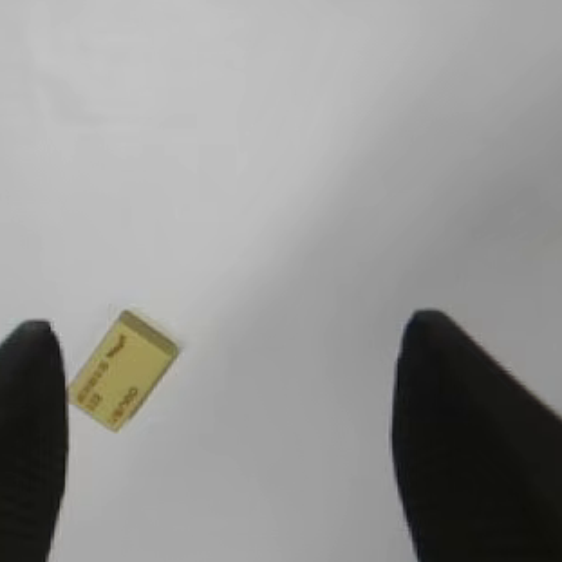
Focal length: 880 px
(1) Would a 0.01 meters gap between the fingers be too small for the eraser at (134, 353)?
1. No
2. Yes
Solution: 2.
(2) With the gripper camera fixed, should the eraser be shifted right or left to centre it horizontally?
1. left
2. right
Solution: 2.
